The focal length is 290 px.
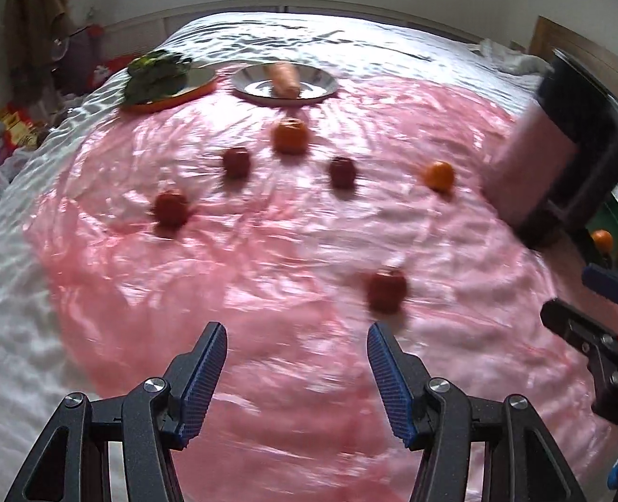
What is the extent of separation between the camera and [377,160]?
321 millimetres

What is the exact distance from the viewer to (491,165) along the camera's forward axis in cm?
34.0

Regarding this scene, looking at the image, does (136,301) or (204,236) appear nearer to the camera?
(136,301)

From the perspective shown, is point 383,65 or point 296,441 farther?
point 383,65

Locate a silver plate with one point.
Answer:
(253, 86)

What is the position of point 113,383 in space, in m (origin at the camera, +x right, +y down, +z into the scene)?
(-0.128, 0.088, 0.145)

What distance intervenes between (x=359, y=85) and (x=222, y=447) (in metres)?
0.56

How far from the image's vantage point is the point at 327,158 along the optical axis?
0.32m

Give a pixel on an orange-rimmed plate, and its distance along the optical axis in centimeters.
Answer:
(195, 82), 42.4 centimeters

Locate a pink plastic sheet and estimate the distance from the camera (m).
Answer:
[293, 241], 0.237 m

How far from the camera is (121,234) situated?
0.737 feet

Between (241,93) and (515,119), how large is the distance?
24.19 inches

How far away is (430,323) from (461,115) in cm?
43.6

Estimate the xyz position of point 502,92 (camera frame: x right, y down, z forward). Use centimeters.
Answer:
(59.7, -48.1, 64.3)

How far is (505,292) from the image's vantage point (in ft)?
0.71

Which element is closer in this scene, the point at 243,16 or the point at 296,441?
the point at 296,441

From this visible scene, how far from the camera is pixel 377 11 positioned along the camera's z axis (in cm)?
141.0

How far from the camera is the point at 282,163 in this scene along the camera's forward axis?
0.31 m

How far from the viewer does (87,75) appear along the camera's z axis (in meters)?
1.19

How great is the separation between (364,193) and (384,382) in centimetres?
22.0
